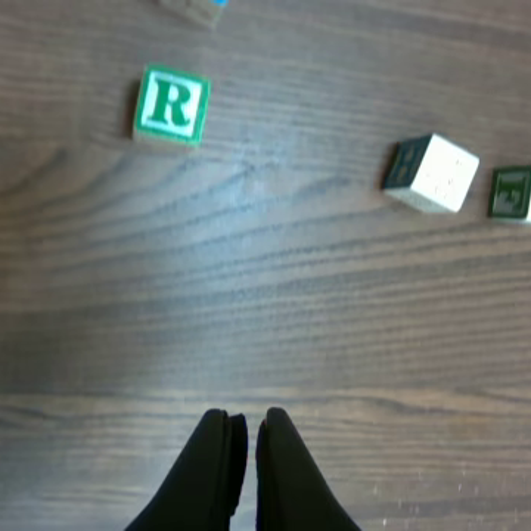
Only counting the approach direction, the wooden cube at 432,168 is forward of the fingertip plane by 16.5 centimeters.
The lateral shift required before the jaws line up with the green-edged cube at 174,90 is 2.5 centimeters left.
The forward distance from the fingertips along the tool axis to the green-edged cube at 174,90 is 14.9 centimeters.
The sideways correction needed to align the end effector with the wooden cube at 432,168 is 10.0 centimeters right.
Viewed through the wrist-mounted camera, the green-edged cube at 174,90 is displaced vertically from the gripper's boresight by 4.9 centimeters up.
